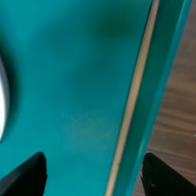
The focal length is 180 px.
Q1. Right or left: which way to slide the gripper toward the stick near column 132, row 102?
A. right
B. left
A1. A

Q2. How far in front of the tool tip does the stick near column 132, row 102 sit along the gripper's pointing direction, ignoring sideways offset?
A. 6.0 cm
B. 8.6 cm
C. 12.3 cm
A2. A

